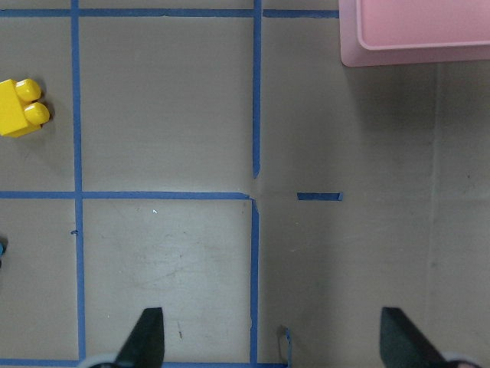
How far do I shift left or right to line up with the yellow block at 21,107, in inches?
Just about 11.8in to the left.
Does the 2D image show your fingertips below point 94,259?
Yes.
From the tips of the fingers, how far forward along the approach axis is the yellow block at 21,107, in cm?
29.8cm ahead.
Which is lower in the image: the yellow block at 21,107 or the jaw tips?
The jaw tips are lower in the image.
